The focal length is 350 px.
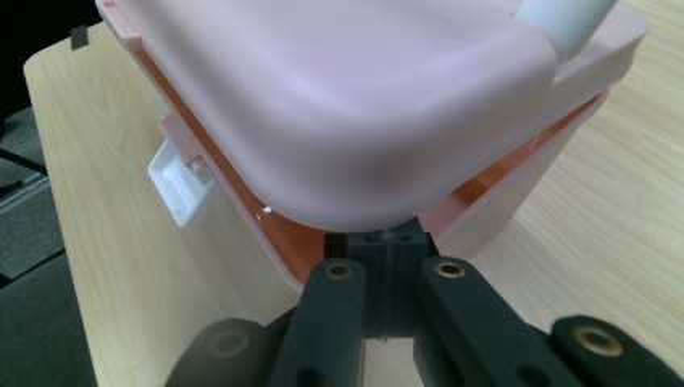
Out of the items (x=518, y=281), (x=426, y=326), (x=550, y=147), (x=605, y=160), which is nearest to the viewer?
(x=426, y=326)

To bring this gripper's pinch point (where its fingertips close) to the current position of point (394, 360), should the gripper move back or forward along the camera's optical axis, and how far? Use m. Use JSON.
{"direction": "forward", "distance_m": 0.103}

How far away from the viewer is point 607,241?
234 millimetres

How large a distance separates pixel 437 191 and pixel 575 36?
50mm

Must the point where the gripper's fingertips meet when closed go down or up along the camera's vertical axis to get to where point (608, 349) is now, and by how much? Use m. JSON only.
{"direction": "down", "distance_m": 0.017}

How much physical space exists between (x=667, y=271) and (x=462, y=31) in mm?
240

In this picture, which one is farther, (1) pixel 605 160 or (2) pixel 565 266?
(1) pixel 605 160

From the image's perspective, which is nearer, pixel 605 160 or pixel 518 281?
pixel 518 281

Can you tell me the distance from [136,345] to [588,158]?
0.354m

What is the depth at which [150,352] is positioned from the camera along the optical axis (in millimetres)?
235

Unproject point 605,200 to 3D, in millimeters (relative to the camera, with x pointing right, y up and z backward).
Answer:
(188, -6, -247)

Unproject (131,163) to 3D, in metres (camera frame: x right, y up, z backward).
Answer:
(-0.193, 0.027, -0.321)

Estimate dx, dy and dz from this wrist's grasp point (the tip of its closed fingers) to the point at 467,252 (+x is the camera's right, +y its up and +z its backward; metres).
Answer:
(0.070, -0.031, -0.108)

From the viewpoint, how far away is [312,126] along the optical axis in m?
0.069

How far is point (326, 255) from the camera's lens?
3.49 inches

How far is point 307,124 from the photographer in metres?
0.070

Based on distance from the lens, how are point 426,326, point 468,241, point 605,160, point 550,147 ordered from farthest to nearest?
point 605,160 > point 468,241 > point 550,147 > point 426,326

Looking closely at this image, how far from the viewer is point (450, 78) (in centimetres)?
7.4

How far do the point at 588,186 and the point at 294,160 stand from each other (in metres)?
0.261

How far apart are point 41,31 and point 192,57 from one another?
3.993 ft

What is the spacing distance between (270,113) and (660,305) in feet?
0.866

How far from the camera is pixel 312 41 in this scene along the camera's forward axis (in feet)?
0.261

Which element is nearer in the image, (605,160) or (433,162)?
(433,162)

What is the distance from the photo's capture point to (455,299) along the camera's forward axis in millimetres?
63

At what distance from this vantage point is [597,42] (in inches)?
4.06

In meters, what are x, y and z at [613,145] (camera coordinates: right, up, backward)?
(0.209, 0.036, -0.266)

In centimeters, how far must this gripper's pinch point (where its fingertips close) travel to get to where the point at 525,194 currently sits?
15.1
